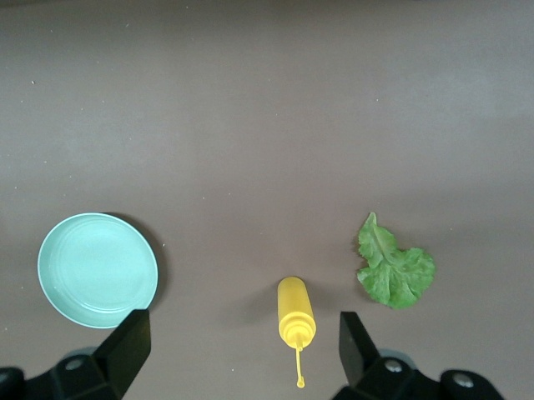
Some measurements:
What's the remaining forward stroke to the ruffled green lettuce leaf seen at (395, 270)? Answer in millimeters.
357
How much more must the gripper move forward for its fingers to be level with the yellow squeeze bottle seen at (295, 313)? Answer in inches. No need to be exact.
9
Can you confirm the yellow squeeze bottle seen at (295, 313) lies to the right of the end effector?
yes
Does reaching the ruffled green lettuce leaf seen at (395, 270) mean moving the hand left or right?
right
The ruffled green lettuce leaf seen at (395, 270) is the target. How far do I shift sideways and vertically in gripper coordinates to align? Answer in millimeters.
right 222, down 97
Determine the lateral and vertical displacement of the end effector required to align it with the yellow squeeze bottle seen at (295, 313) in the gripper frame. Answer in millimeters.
right 47, down 114
